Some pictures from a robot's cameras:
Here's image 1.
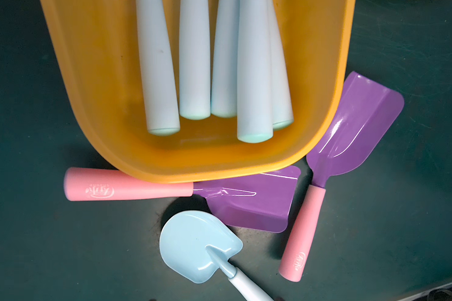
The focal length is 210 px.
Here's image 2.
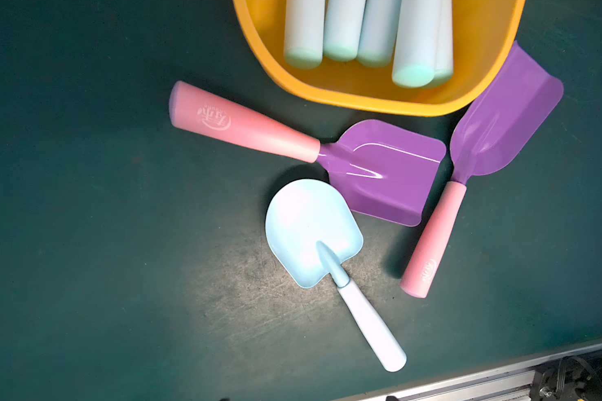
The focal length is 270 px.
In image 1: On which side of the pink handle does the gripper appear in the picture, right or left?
left
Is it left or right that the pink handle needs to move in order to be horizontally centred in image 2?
right
